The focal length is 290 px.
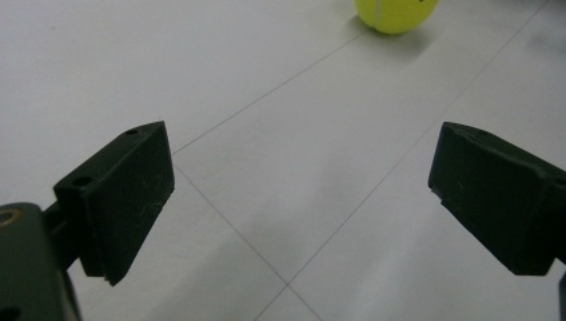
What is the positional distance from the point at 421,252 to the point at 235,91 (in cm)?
14.3

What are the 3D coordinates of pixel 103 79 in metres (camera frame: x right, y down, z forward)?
(-0.121, -0.055, 0.193)

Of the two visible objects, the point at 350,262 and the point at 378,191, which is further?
the point at 378,191

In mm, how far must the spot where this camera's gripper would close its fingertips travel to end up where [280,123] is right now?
72

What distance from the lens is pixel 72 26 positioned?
22.5 centimetres

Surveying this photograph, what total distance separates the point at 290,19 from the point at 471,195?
216 mm

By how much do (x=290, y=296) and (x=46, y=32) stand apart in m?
0.258

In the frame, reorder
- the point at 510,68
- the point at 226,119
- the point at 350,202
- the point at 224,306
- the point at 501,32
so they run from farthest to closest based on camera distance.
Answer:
the point at 501,32 > the point at 510,68 > the point at 226,119 > the point at 350,202 > the point at 224,306

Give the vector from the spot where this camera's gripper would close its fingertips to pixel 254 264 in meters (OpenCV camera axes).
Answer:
(-0.018, 0.051, 0.022)

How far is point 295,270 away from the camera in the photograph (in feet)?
0.425

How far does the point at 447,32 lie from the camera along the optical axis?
253mm

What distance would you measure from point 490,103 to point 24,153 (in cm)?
29.4

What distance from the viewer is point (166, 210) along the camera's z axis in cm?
14.3

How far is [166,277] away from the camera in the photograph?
12.4cm

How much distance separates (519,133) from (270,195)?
0.560ft

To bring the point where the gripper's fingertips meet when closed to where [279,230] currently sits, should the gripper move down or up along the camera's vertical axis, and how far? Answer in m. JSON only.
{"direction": "down", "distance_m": 0.038}

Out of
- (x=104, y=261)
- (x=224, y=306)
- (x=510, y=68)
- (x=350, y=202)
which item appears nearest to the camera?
(x=104, y=261)

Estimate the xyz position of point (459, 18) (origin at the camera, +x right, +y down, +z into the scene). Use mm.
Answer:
(167, -134, 271)

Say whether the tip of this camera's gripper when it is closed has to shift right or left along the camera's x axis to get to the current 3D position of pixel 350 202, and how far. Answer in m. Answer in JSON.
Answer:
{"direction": "right", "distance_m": 0.030}

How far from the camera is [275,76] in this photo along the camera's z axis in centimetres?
20.2

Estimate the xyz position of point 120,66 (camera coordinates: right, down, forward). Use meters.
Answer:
(-0.114, -0.066, 0.202)

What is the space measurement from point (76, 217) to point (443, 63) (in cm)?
25.4

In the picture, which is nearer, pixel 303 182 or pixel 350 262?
pixel 350 262

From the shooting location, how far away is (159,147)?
0.086m

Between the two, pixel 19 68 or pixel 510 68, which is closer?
pixel 19 68

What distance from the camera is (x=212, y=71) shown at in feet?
0.667

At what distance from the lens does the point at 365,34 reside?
24.2 centimetres
